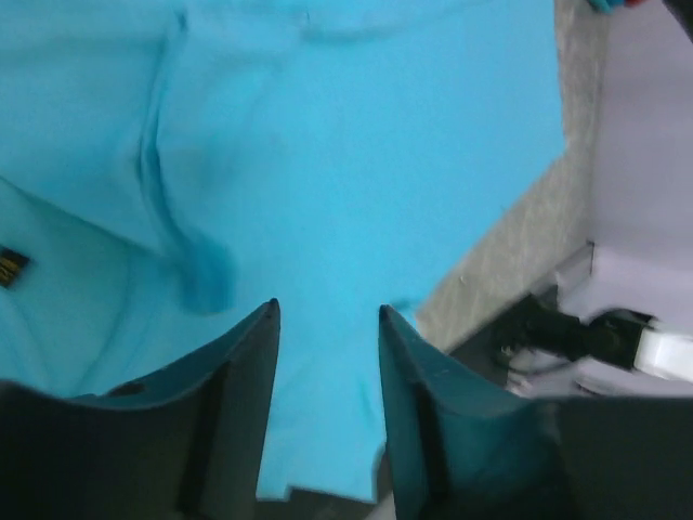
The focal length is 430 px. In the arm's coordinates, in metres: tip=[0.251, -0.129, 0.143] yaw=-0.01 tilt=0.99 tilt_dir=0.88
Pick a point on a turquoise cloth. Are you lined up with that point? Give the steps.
Turquoise cloth: at (210, 159)
Spot straight below the gripper: (177, 263)
Gap right in the image ≈ 0.022 m
Gap up in the image ≈ 0.059 m
Image right, in the arm's axes = (cos(yaw), sin(yaw)) = (cos(-0.01), sin(-0.01)) = (1.000, -0.010)
Image up, in the arm's axes = (-sin(yaw), cos(yaw)) = (0.010, 1.000)
Move = gap right · image right + gap up · image up = 0.022 · (1.000, -0.010) + 0.059 · (0.010, 1.000) = (0.023, 0.059) m
Target = tip + move = (0.251, -0.129) + (0.023, 0.059) = (0.274, -0.070) m
Distance to move = √(0.023² + 0.059²) = 0.063 m
Lined up (within 0.02 m)? 0.063 ≥ 0.02, so no
